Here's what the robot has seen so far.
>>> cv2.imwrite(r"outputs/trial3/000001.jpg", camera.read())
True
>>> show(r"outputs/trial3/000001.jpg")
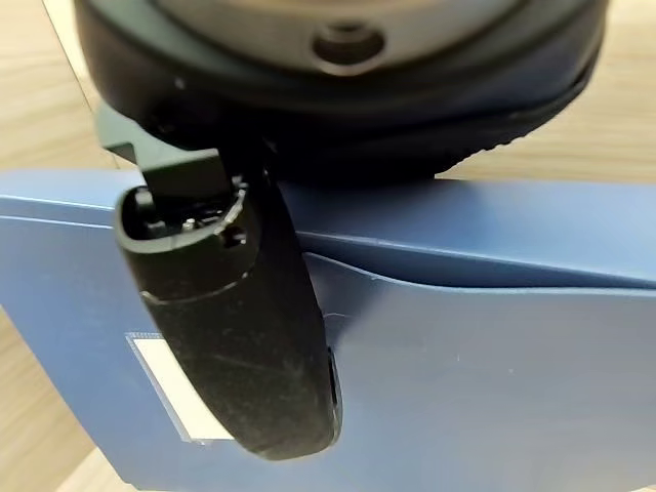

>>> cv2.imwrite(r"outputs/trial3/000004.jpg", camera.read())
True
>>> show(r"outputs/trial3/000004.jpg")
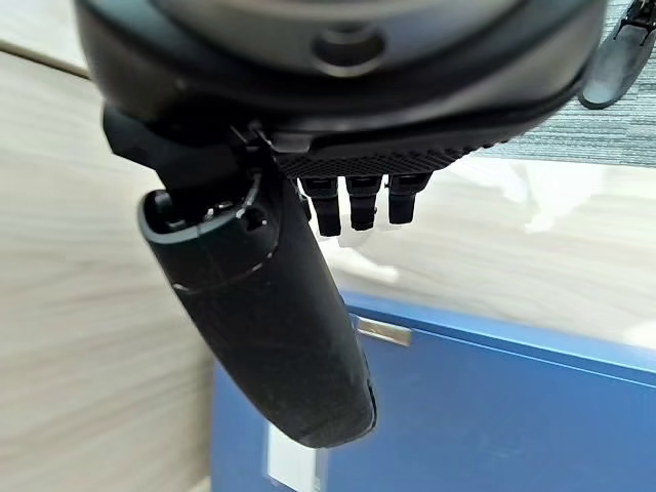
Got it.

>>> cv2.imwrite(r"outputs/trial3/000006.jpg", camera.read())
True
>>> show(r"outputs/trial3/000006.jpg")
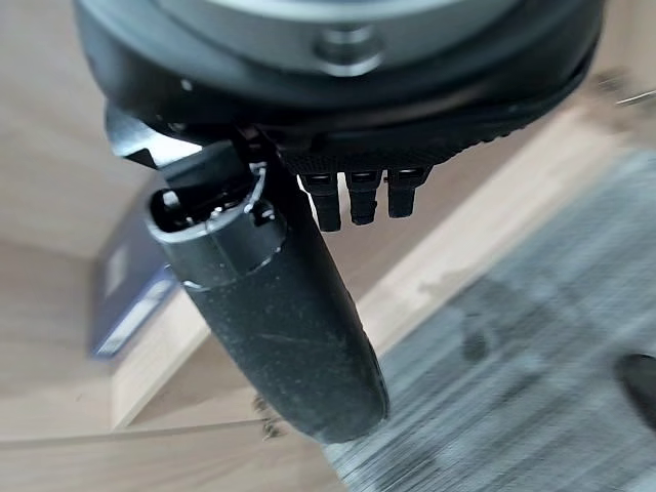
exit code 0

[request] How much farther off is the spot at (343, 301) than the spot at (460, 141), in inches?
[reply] 1.0 inches
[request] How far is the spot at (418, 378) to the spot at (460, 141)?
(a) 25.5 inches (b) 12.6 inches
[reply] (a) 25.5 inches
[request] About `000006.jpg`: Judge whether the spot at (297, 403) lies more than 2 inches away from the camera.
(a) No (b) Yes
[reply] (b) Yes
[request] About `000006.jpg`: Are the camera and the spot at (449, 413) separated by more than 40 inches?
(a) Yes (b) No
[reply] (b) No
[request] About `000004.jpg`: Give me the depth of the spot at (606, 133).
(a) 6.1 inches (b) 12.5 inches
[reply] (a) 6.1 inches
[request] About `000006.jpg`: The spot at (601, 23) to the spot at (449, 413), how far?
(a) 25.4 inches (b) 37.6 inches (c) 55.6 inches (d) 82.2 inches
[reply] (a) 25.4 inches
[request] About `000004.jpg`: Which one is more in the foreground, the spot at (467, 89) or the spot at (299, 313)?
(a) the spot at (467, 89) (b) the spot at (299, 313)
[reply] (a) the spot at (467, 89)
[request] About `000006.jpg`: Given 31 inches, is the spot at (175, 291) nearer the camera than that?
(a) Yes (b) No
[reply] (a) Yes
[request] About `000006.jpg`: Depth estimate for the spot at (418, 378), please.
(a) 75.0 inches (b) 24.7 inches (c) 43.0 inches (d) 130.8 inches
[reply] (b) 24.7 inches
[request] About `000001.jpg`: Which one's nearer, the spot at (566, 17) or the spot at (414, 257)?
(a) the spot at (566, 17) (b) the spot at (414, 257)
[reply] (a) the spot at (566, 17)
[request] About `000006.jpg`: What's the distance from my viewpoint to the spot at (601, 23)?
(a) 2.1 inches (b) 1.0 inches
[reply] (a) 2.1 inches
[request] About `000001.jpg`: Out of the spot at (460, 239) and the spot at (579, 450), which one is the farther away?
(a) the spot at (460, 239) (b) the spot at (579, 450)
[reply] (b) the spot at (579, 450)
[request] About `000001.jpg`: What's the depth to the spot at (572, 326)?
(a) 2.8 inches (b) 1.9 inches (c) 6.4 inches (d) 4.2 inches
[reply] (a) 2.8 inches
